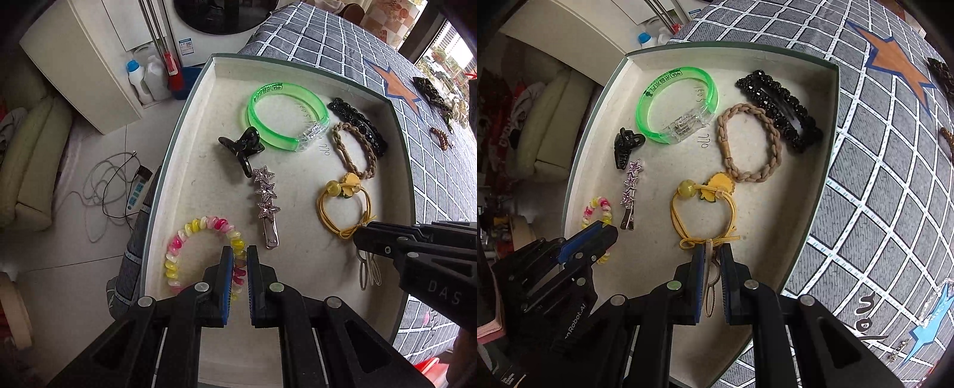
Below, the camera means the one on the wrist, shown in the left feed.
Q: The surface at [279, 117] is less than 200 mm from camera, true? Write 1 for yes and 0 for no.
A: 1
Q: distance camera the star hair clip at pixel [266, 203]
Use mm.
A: About 135 mm from the camera.
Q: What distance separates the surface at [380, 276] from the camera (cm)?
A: 12.6 cm or so.
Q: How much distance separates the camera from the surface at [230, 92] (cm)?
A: 16.9 cm or so.
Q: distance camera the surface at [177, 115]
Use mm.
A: Roughly 815 mm.
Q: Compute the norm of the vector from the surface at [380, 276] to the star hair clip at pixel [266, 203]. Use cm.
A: I get 13.3 cm.
